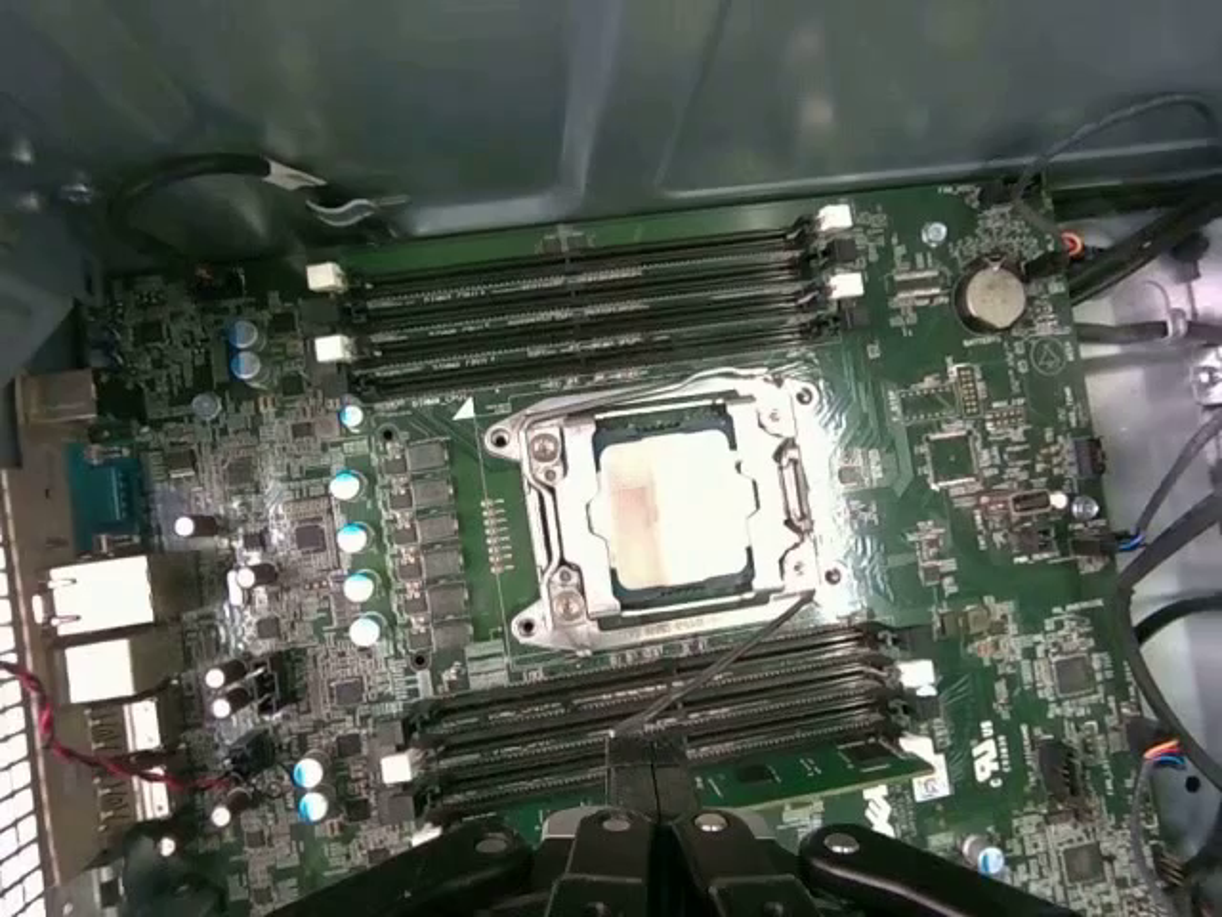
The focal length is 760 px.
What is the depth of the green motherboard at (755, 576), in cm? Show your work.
Actual span ≈ 27.5 cm
Endpoints: (184, 633), (1107, 542)
Apparent span = √((1107 − 184)² + (633 − 542)²) = 927 px
Distance = focal length × actual span ÷ apparent span = 760 × 27.5 ÷ 927 = 22.5 cm
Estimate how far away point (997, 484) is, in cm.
24.0
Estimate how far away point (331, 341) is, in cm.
20.3
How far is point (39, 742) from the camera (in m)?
0.175
